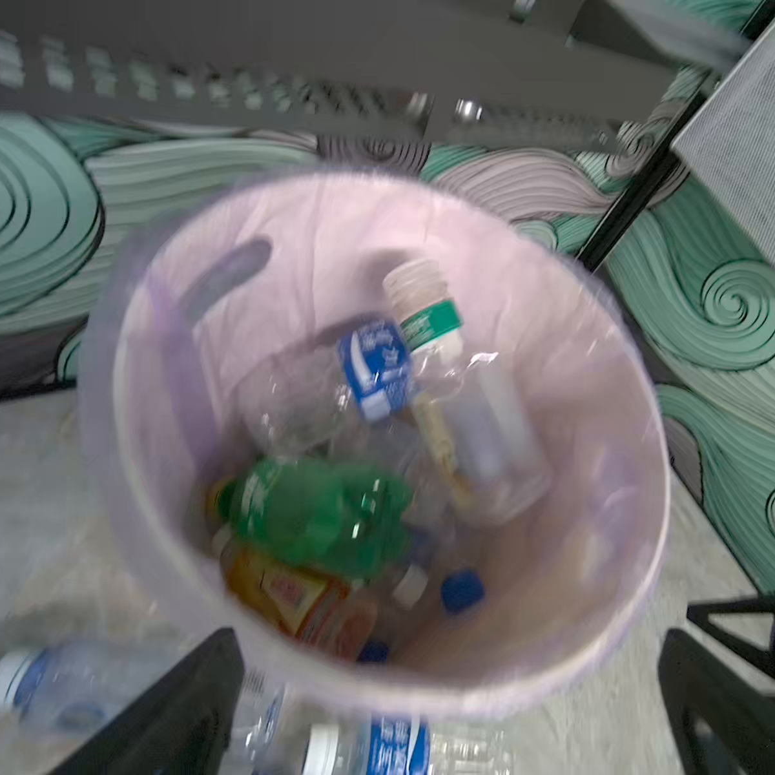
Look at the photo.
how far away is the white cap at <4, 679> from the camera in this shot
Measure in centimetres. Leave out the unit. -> 28.4
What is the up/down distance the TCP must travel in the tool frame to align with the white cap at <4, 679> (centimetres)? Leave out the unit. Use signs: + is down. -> 19.3
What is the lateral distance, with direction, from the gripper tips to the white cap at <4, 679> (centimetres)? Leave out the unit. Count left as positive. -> 28.9
